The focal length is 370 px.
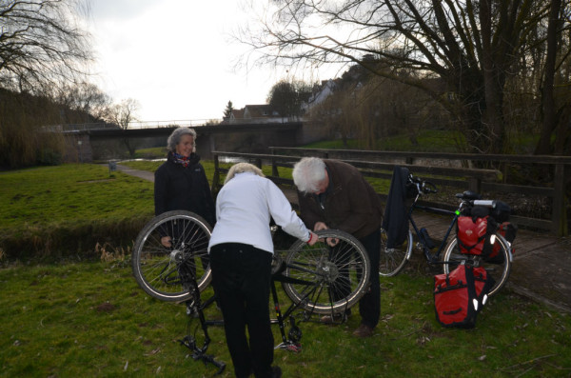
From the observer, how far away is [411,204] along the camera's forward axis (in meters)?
4.96

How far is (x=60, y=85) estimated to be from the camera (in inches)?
559

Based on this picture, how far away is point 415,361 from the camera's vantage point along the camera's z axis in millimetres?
3451

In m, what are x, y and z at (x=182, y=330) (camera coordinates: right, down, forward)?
(-1.18, 1.62, 4.25)

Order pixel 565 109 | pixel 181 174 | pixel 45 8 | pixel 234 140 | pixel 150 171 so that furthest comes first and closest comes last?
pixel 234 140 > pixel 150 171 > pixel 45 8 > pixel 565 109 > pixel 181 174

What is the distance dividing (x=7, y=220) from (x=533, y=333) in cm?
1277

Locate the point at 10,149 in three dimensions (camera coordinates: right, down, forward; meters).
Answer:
(-17.28, -2.46, 23.36)

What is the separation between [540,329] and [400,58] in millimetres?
7567

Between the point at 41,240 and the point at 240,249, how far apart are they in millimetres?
8794

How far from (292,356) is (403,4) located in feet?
29.5

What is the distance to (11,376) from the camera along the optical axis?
3.46m

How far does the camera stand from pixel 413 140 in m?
21.8

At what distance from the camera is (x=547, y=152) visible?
7.84 metres

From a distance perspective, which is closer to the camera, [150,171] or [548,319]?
[548,319]

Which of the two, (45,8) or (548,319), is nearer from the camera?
(548,319)

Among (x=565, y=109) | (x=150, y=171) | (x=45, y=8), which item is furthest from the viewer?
(x=150, y=171)

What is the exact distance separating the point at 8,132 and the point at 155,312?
1610 centimetres

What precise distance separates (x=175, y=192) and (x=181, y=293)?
1.22m

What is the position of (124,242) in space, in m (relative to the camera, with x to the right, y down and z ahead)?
(-4.37, 1.44, 10.05)

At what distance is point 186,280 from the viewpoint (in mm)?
3635

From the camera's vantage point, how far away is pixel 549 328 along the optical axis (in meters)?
3.71

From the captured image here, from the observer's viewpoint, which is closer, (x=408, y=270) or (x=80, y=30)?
(x=408, y=270)

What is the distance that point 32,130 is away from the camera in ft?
53.6
